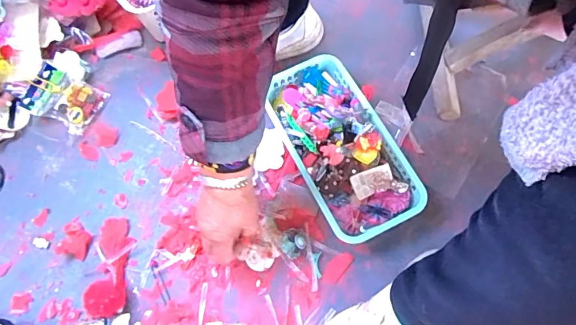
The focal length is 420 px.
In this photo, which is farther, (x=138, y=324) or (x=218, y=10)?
(x=138, y=324)

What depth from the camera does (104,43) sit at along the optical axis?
0.70 meters

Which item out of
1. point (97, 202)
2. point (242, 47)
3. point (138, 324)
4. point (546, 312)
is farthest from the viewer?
point (97, 202)

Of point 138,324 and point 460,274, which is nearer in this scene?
point 460,274

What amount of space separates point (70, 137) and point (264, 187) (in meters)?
0.31

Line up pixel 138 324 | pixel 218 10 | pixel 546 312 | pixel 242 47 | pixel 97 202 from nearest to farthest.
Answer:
1. pixel 546 312
2. pixel 218 10
3. pixel 242 47
4. pixel 138 324
5. pixel 97 202

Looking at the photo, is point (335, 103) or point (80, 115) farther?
point (80, 115)

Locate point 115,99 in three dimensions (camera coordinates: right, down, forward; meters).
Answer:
(-0.274, -0.099, 0.669)

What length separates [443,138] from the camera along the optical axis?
2.014ft

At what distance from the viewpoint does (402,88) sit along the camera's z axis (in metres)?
0.65

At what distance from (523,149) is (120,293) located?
0.49m

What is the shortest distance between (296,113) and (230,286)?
0.26 meters

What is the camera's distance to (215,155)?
429 mm

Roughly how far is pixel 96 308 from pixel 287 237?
24.6cm

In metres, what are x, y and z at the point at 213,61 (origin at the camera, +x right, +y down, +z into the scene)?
(-0.063, -0.085, 0.356)

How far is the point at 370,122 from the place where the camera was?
0.59 meters

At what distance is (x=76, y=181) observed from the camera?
2.029 ft

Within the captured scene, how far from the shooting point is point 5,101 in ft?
2.11

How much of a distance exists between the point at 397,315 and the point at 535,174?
0.29 meters

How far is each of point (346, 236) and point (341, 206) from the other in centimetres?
5.4

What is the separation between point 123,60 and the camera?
700 millimetres

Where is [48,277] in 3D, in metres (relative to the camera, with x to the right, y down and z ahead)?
(-0.320, 0.153, 0.564)

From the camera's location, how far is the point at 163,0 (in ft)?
1.05
